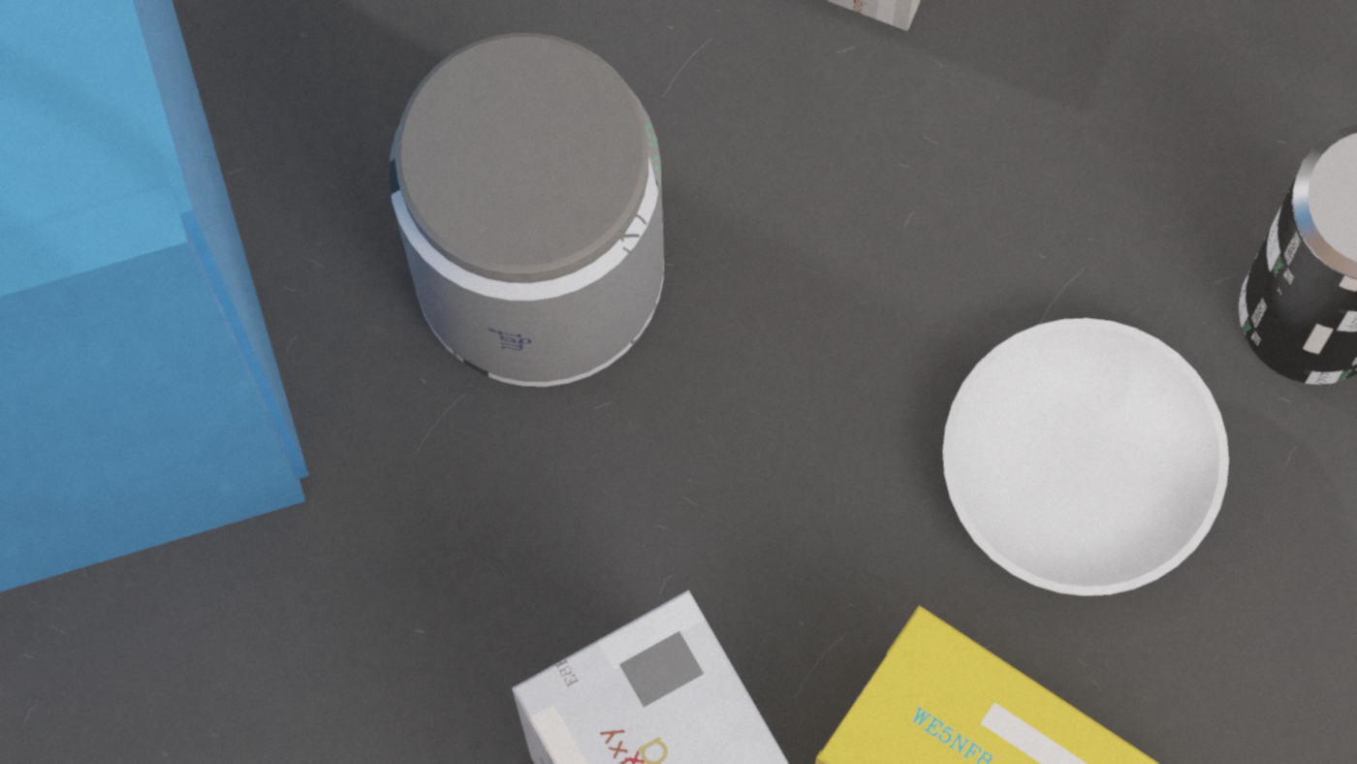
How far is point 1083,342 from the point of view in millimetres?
1297

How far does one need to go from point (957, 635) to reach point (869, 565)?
93 millimetres

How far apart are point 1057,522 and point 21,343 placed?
0.404 meters

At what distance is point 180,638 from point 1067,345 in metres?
0.322

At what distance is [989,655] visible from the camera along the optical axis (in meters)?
1.204

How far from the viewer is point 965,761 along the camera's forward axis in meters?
1.195

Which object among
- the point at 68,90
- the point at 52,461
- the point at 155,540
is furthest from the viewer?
the point at 155,540

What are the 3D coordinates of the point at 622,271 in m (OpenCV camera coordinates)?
(-0.018, -0.036, 1.217)

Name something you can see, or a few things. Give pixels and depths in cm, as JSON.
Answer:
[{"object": "bowl", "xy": [1086, 457], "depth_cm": 129.9}]

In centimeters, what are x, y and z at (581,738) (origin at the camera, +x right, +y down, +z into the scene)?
(-3.0, 10.9, 114.3)

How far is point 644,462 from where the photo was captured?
4.277 ft

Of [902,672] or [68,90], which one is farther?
[902,672]

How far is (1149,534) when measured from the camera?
1288 mm

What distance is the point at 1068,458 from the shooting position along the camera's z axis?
129.9cm

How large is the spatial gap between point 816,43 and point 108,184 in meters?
0.396

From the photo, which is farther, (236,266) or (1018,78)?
(1018,78)

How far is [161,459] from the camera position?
1197 millimetres

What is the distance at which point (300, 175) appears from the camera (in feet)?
4.369
